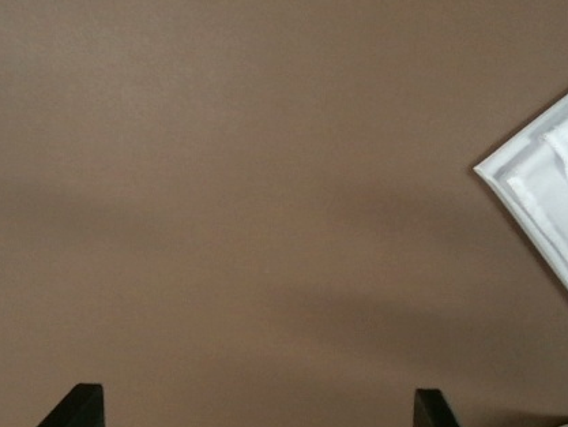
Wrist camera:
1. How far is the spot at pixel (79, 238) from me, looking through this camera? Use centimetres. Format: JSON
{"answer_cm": 37.7}
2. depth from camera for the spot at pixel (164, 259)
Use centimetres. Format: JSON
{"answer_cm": 37.8}
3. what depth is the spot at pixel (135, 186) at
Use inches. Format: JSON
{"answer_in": 14.6}
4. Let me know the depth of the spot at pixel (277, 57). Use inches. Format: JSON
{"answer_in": 14.0}
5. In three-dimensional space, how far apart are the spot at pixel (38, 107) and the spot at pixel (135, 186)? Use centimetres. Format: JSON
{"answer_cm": 8.5}
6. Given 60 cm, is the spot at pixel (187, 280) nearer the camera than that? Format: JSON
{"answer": true}
